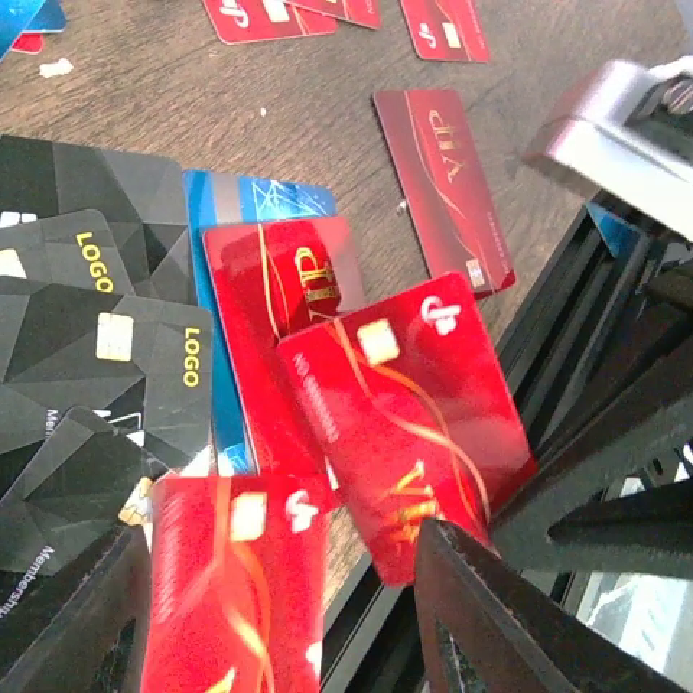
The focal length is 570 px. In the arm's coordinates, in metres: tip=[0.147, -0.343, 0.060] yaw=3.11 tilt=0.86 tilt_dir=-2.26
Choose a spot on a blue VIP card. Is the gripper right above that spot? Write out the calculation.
Blue VIP card: at (221, 198)
Spot straight below the gripper: (169, 534)
Error right in the picture ≈ 0.013 m
Error up in the picture ≈ 0.089 m
Picture right, in the arm's axes = (cos(yaw), sin(yaw)) = (cos(3.11), sin(3.11)) = (-1.000, 0.032)
Picture up, in the arm's axes = (-sin(yaw), cos(yaw)) = (-0.032, -1.000)
Move = error right × picture right + error up × picture up = 0.013 × (-1.000, 0.032) + 0.089 × (-0.032, -1.000) = (-0.016, -0.089) m
Goal = tip + move = (0.147, -0.343) + (-0.016, -0.089) = (0.131, -0.432) m
Length of the move = √((-0.016)² + (-0.089)²) = 0.090 m
Lined up (within 0.02 m)? 0.090 ≥ 0.02, so no
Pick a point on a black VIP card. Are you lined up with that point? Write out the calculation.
Black VIP card: at (64, 347)
Spot straight below the gripper: (169, 534)
Error right in the picture ≈ -0.025 m
Error up in the picture ≈ 0.042 m
Picture right, in the arm's axes = (cos(yaw), sin(yaw)) = (cos(3.11), sin(3.11)) = (-1.000, 0.032)
Picture up, in the arm's axes = (-sin(yaw), cos(yaw)) = (-0.032, -1.000)
Move = error right × picture right + error up × picture up = -0.025 × (-1.000, 0.032) + 0.042 × (-0.032, -1.000) = (0.024, -0.043) m
Goal = tip + move = (0.147, -0.343) + (0.024, -0.043) = (0.171, -0.386) m
Length of the move = √(0.024² + (-0.043)²) = 0.049 m
Lined up (within 0.02 m)? 0.049 ≥ 0.02, so no
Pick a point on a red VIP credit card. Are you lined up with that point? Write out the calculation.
Red VIP credit card: at (400, 389)
Spot straight below the gripper: (169, 534)
Error right in the picture ≈ 0.060 m
Error up in the picture ≈ 0.036 m
Picture right, in the arm's axes = (cos(yaw), sin(yaw)) = (cos(3.11), sin(3.11)) = (-1.000, 0.032)
Picture up, in the arm's axes = (-sin(yaw), cos(yaw)) = (-0.032, -1.000)
Move = error right × picture right + error up × picture up = 0.060 × (-1.000, 0.032) + 0.036 × (-0.032, -1.000) = (-0.061, -0.034) m
Goal = tip + move = (0.147, -0.343) + (-0.061, -0.034) = (0.086, -0.377) m
Length of the move = √((-0.061)² + (-0.034)²) = 0.070 m
Lined up (within 0.02 m)? 0.070 ≥ 0.02, so no
